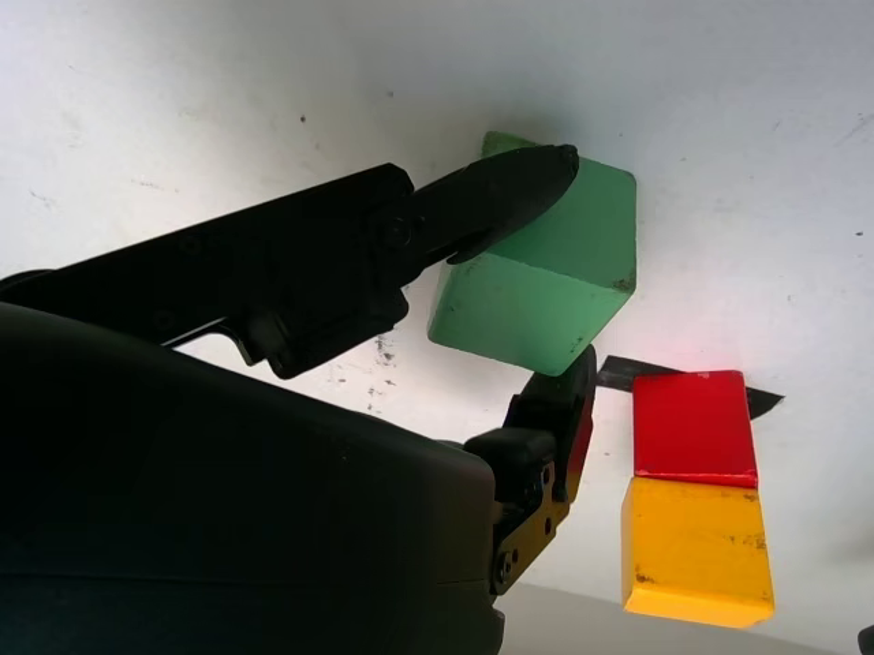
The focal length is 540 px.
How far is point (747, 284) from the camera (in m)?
0.193
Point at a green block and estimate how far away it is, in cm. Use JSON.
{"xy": [533, 300], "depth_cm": 13.8}
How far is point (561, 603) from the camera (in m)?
0.734
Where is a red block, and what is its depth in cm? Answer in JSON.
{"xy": [693, 433], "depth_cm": 22.8}
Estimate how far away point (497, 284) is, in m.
0.134
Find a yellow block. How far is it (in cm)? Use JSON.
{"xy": [693, 538], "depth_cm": 20.8}
